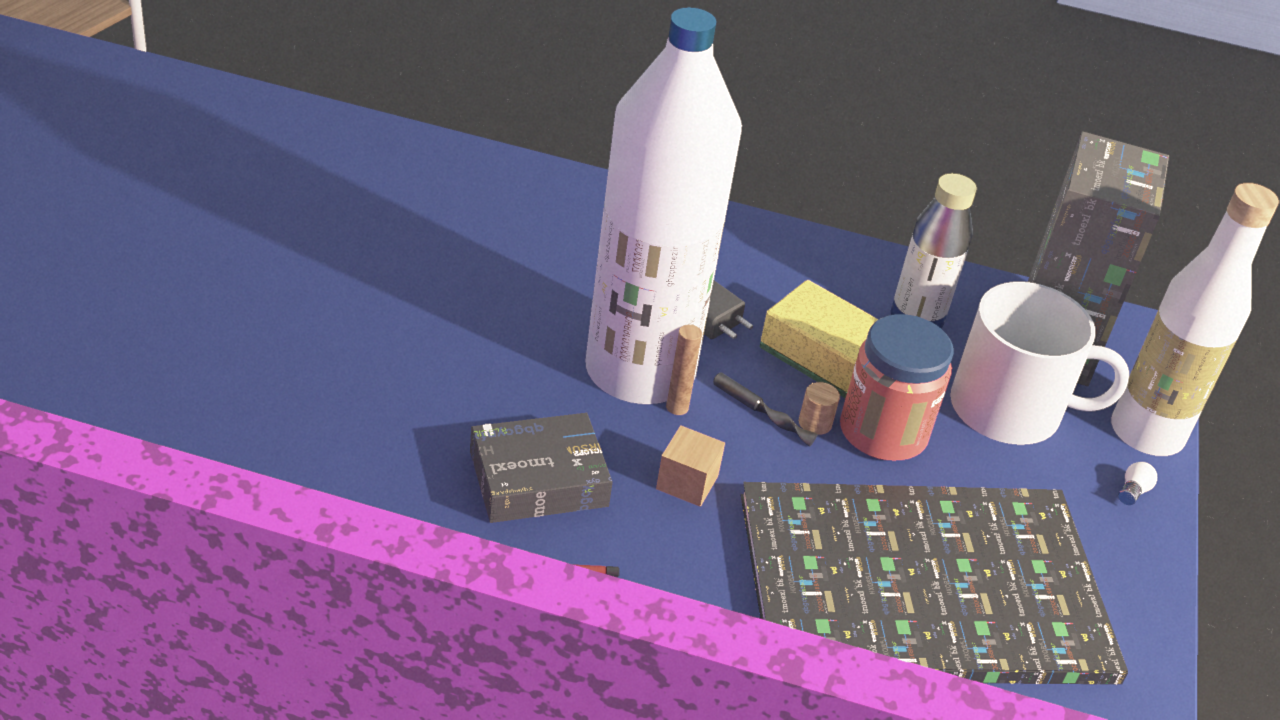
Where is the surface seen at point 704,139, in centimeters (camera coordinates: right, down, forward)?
(4.3, -14.8, 105.5)

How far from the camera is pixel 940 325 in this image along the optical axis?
1.311 meters

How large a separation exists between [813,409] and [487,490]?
0.261 metres

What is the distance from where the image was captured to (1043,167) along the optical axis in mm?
2765

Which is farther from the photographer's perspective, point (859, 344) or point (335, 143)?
point (335, 143)

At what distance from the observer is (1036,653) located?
3.453 feet

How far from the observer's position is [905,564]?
1.098 m

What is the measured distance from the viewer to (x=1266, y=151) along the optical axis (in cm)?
288.9

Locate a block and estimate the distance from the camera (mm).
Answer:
(690,466), 1116 mm

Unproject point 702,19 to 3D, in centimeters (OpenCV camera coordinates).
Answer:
(4.1, -22.5, 103.5)

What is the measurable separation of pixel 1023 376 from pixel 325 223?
589 mm

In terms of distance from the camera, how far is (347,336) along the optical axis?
4.028ft

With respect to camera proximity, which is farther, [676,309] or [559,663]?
[676,309]

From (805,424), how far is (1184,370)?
0.285 m

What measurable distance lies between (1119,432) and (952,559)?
0.735ft

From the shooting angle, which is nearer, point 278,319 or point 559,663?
point 559,663

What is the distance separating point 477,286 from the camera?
129.0 centimetres

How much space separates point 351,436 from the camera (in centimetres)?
114.9
